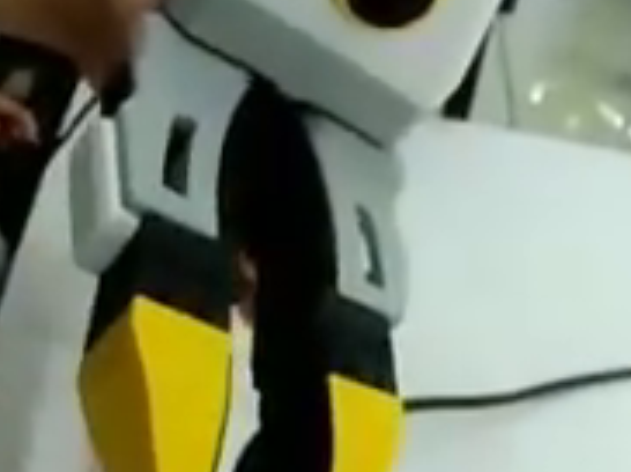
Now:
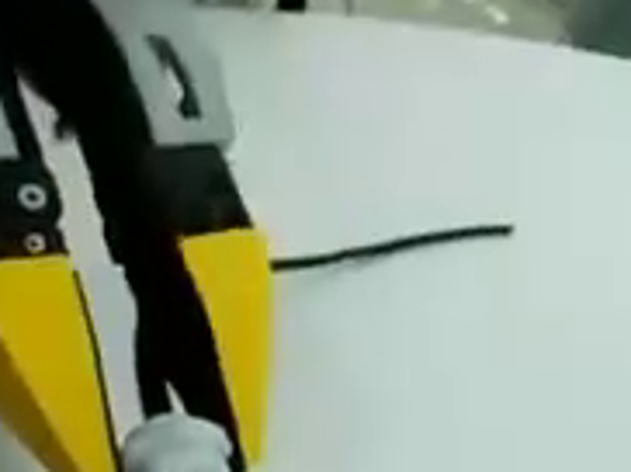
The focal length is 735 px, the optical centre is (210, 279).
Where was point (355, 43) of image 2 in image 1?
[514, 157]
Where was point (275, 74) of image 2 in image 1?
[440, 182]
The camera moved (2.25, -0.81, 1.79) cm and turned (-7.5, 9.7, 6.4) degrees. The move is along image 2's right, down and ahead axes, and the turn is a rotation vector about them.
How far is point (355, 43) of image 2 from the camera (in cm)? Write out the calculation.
Match in image 1: (514, 157)
Lens distortion: too large to triangulate
Estimated depth ≈ 61.5 cm
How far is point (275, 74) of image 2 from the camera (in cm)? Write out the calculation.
Match in image 1: (440, 182)
Lens distortion: too large to triangulate
Estimated depth ≈ 53.4 cm
